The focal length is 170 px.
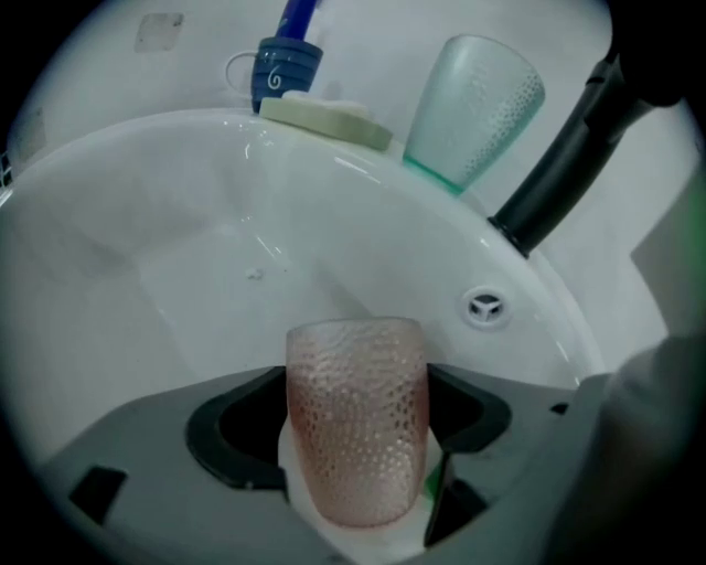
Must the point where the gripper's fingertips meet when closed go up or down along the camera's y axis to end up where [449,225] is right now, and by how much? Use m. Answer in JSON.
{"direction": "up", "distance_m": 0.084}

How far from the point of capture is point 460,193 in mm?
100

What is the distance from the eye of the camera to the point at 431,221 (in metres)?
0.084

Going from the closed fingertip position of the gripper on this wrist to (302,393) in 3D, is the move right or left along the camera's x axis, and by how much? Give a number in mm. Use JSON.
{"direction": "left", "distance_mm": 36}

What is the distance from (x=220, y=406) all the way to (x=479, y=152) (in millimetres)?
201

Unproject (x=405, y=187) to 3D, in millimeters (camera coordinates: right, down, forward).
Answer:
(29, -55, 86)

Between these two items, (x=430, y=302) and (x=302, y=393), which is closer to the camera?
(x=302, y=393)

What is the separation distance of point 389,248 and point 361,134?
0.091m

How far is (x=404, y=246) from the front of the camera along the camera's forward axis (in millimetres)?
97

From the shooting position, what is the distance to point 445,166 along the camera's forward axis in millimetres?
89

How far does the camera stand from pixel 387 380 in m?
0.078

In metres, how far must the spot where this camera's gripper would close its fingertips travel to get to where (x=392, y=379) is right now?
0.034

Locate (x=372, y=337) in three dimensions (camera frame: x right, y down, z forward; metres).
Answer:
(0.009, 0.028, 0.083)

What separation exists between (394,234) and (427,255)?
2.4 cm

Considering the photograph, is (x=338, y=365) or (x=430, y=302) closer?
(x=338, y=365)

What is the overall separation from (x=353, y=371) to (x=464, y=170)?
0.139 metres

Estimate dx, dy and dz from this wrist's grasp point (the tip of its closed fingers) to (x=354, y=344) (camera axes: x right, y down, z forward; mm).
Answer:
(-8, -22, -29)

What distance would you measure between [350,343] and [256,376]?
0.215ft

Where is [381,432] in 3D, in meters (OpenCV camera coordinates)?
(0.013, 0.076, 0.067)

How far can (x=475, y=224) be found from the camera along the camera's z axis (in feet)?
0.267

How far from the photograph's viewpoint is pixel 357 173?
0.095 meters

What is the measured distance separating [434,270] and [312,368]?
8.6 cm

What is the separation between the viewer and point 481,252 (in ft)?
0.247

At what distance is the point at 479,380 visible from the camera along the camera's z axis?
7.4 centimetres
